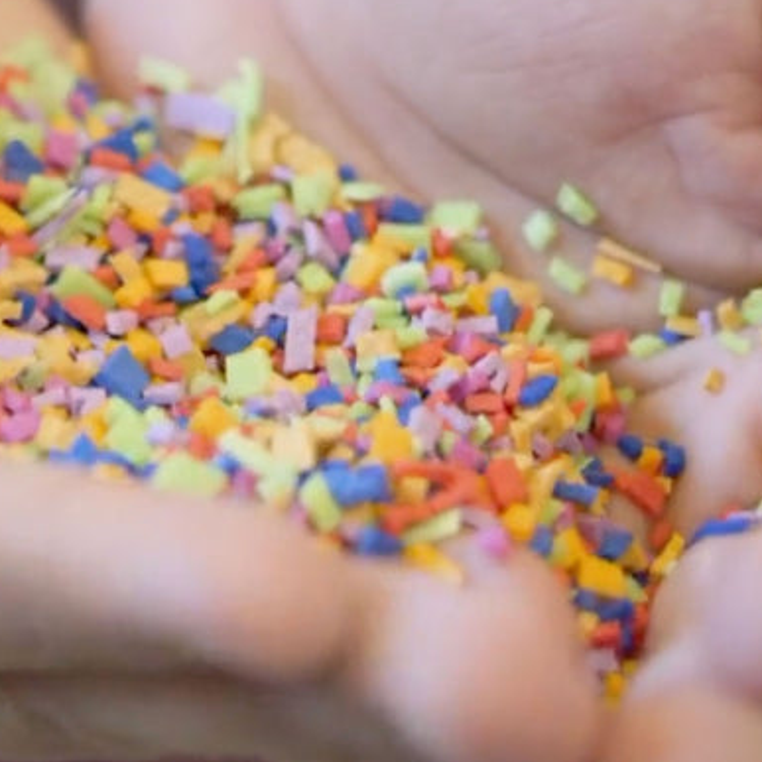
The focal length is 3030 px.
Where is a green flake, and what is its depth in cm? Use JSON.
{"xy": [243, 111], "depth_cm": 29.6}
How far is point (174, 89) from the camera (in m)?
0.304
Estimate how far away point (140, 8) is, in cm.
31.8
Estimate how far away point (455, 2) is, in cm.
28.0
